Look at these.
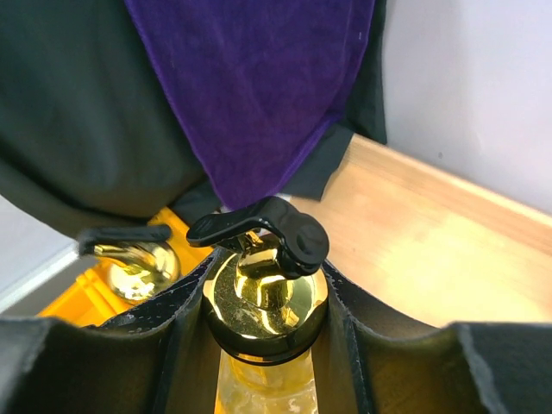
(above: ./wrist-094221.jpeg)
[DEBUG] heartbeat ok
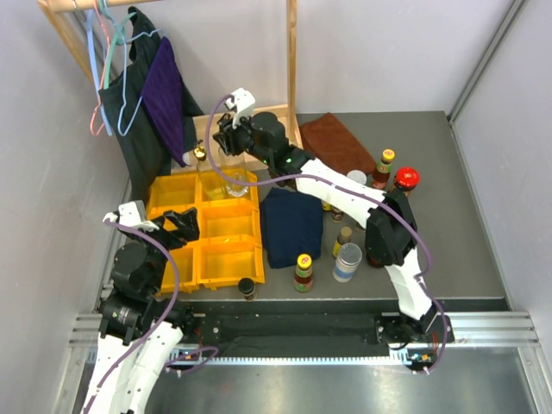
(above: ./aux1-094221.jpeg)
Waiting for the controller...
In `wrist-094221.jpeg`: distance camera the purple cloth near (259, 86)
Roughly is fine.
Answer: 332mm
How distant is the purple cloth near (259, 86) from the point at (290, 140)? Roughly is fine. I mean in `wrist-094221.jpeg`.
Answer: 112mm
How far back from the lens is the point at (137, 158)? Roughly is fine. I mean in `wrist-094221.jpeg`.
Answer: 307mm
